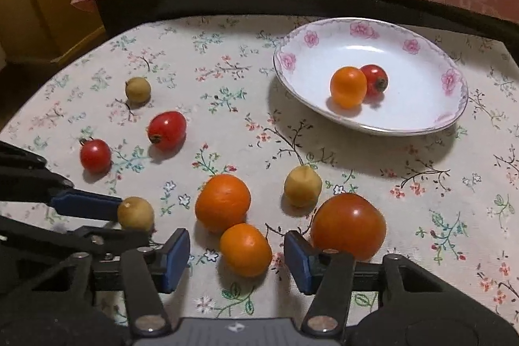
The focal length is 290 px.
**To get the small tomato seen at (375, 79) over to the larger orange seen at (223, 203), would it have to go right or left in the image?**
Left

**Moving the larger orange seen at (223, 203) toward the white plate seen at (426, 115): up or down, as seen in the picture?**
Up

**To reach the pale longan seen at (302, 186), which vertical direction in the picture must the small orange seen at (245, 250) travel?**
Up

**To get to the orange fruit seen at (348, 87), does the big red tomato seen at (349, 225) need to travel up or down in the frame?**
Up

